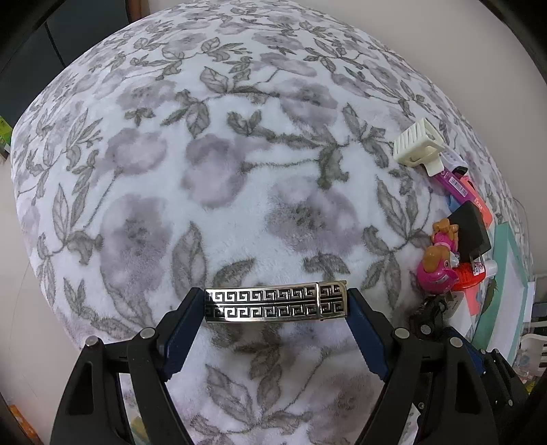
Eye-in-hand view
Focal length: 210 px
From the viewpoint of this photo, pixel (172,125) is 0.15 meters away.
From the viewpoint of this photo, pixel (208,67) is 0.17 meters away.
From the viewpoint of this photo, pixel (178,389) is 0.11 meters away.
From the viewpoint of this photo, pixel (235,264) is 0.13 meters away.
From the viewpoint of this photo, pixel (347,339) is 0.13 meters away.
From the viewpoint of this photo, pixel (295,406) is 0.12 meters away.
